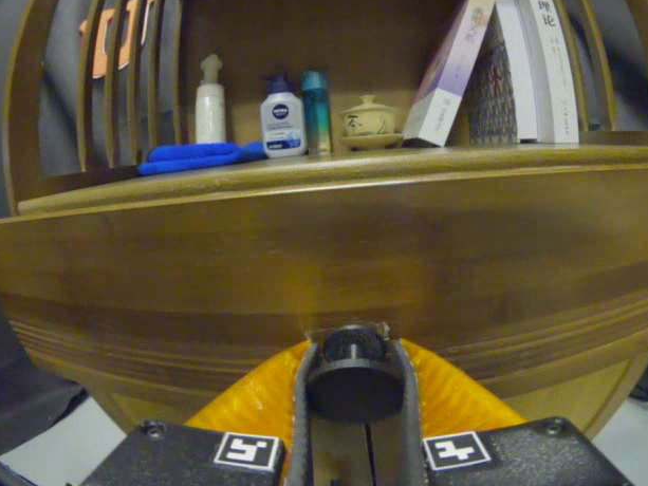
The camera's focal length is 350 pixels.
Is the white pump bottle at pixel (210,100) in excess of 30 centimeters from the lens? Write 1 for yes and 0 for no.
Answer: 1
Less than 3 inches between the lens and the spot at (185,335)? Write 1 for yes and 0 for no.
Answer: 0
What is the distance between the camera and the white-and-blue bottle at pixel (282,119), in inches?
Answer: Depth: 17.7 inches.
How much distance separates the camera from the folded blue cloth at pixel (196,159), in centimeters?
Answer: About 37.9 centimeters.
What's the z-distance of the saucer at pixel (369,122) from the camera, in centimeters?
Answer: The camera is 40.7 centimeters from the saucer at pixel (369,122).
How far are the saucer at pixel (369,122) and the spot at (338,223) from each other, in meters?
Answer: They're about 0.287 meters apart.
